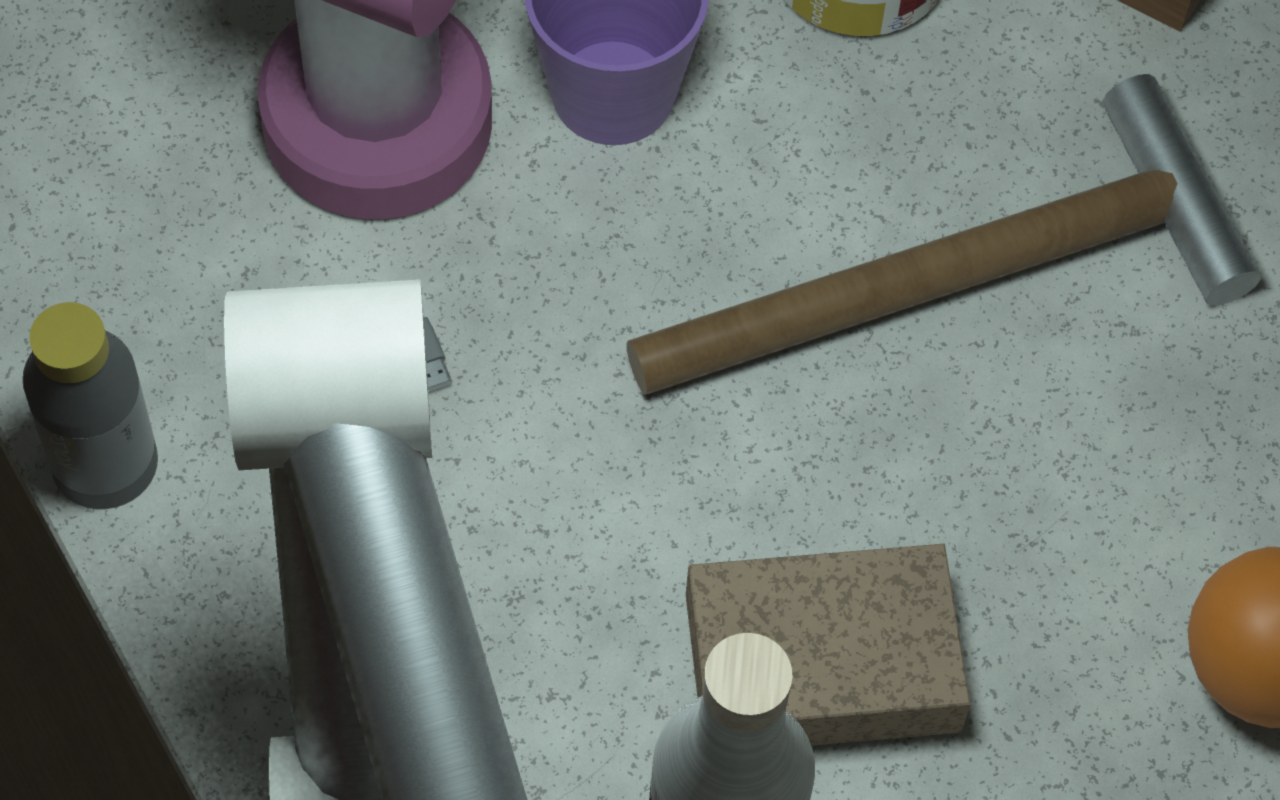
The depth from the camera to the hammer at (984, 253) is 1.37 metres.
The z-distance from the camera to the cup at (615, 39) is 1.44 metres.
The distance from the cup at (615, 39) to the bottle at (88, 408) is 0.33 metres.
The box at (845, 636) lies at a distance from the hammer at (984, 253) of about 0.20 metres.
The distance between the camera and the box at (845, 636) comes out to 1.28 metres.
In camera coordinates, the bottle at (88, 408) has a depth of 1.26 metres.
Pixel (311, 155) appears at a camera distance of 1.37 metres.
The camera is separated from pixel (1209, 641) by 1.26 metres.
